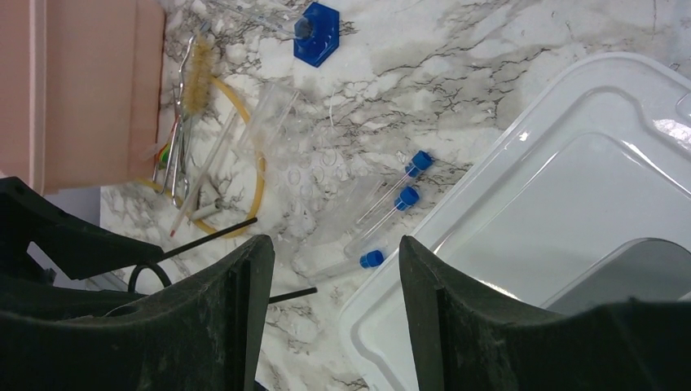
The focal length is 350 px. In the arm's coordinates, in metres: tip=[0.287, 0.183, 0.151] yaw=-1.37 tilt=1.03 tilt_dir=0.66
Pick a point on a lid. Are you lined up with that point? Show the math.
Lid: at (577, 187)
Where the gripper would land if lowered vertically: (451, 223)
Error right in the image ≈ 0.078 m
Error up in the image ≈ 0.023 m
Image right, in the arm's axes = (cos(yaw), sin(yaw)) = (cos(-1.37), sin(-1.37)) = (0.199, -0.980)
Image up, in the arm's axes = (-sin(yaw), cos(yaw)) = (0.980, 0.199)
Move = error right · image right + error up · image up = 0.078 · (0.199, -0.980) + 0.023 · (0.980, 0.199) = (0.038, -0.072) m
Goal = tip + move = (0.287, 0.183) + (0.038, -0.072) = (0.325, 0.111) m
Length of the move = √(0.038² + (-0.072)²) = 0.081 m
Lined up (within 0.02 m)? 0.081 ≥ 0.02, so no
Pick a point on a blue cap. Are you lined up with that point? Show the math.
Blue cap: at (409, 197)
Where the gripper would land if lowered vertically: (451, 223)
Error right in the image ≈ -0.029 m
Error up in the image ≈ 0.019 m
Image right, in the arm's axes = (cos(yaw), sin(yaw)) = (cos(-1.37), sin(-1.37)) = (0.199, -0.980)
Image up, in the arm's axes = (-sin(yaw), cos(yaw)) = (0.980, 0.199)
Move = error right · image right + error up · image up = -0.029 · (0.199, -0.980) + 0.019 · (0.980, 0.199) = (0.013, 0.032) m
Goal = tip + move = (0.287, 0.183) + (0.013, 0.032) = (0.300, 0.215) m
Length of the move = √(0.013² + 0.032²) = 0.035 m
Lined up (within 0.02 m)? 0.035 ≥ 0.02, so no
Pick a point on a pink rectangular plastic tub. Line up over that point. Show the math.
Pink rectangular plastic tub: at (82, 45)
Where the gripper would land if lowered vertically: (451, 223)
Error right in the image ≈ -0.397 m
Error up in the image ≈ 0.202 m
Image right, in the arm's axes = (cos(yaw), sin(yaw)) = (cos(-1.37), sin(-1.37)) = (0.199, -0.980)
Image up, in the arm's axes = (-sin(yaw), cos(yaw)) = (0.980, 0.199)
Move = error right · image right + error up · image up = -0.397 · (0.199, -0.980) + 0.202 · (0.980, 0.199) = (0.119, 0.429) m
Goal = tip + move = (0.287, 0.183) + (0.119, 0.429) = (0.406, 0.612) m
Length of the move = √(0.119² + 0.429²) = 0.445 m
Lined up before moving (within 0.02 m)? 0.445 ≥ 0.02, so no
